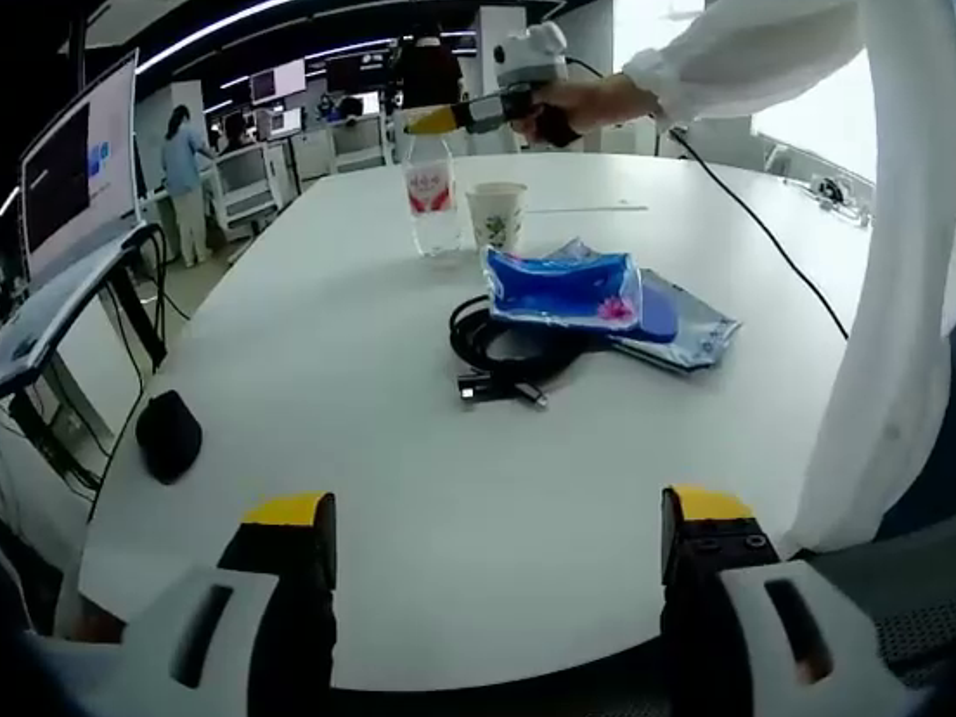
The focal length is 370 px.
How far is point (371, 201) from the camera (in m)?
0.684
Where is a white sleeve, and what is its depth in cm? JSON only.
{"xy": [747, 70], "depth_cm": 22.2}
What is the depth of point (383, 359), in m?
0.296
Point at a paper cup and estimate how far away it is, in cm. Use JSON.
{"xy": [496, 203], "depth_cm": 39.3}
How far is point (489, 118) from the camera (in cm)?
32.1
